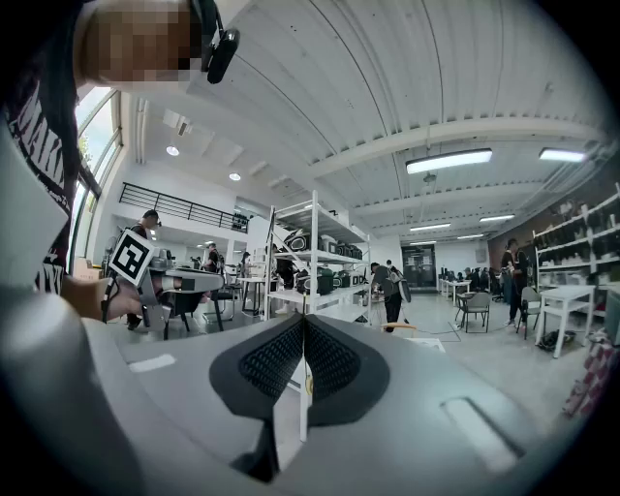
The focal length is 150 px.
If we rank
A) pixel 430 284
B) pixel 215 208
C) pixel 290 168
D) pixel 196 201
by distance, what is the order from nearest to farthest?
pixel 290 168 < pixel 430 284 < pixel 196 201 < pixel 215 208

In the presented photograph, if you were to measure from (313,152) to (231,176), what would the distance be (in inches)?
198.55

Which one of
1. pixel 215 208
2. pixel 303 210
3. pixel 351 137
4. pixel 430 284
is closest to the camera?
pixel 303 210

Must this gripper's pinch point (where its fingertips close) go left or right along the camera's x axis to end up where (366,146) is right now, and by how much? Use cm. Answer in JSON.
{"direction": "right", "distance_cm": 74.5}

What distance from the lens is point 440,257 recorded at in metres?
4.288

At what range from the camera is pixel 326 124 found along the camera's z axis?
1.418 m

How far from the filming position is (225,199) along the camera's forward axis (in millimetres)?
6338

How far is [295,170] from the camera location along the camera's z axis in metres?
1.989

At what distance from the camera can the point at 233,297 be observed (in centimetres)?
236.7

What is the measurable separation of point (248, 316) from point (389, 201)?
4.036m

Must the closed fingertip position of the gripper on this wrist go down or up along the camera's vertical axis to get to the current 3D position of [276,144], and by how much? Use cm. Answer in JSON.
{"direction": "up", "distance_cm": 132.0}

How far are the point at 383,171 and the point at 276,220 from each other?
1953 millimetres

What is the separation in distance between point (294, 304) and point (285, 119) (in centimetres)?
321.5

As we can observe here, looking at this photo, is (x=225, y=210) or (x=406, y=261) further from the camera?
(x=225, y=210)

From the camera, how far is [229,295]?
7.599 feet

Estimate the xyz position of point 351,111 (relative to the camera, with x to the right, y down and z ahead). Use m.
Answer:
(0.451, -1.413, 1.218)

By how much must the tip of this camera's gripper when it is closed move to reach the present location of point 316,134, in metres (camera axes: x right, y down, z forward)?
(0.098, -1.414, 1.460)

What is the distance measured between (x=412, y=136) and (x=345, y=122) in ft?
2.618

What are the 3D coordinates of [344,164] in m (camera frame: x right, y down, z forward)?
(0.483, -1.088, 1.825)

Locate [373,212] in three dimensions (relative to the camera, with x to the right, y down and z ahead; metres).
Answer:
(1.609, -0.781, 3.439)

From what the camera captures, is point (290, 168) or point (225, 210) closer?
point (290, 168)

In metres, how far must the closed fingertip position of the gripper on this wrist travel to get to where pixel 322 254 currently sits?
1.172

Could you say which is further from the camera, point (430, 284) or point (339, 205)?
point (430, 284)

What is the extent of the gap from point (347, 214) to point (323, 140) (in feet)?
6.157

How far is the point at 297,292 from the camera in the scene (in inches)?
60.55

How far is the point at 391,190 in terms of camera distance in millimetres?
2704

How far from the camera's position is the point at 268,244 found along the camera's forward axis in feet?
4.998
